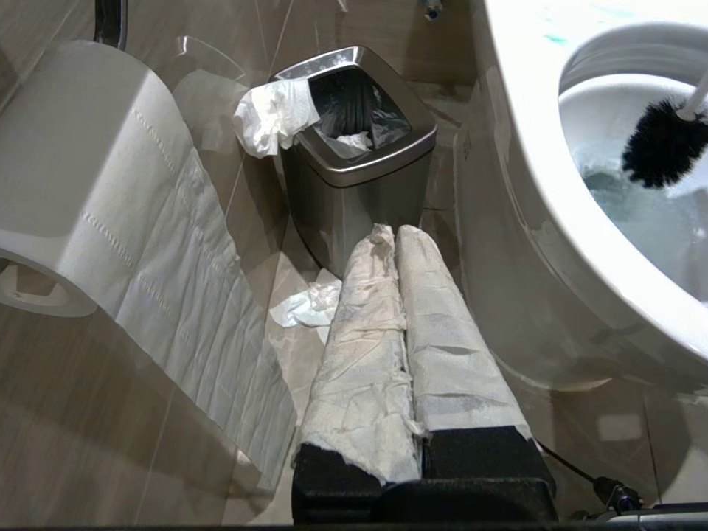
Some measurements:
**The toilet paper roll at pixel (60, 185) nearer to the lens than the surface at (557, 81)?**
Yes

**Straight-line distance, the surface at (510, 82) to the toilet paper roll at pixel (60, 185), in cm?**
Approximately 45.3 centimetres

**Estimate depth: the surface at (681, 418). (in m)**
Approximately 0.765 metres

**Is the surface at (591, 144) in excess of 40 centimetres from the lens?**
Yes

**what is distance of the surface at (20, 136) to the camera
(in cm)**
Approximately 18.1 centimetres

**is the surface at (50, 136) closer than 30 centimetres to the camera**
Yes

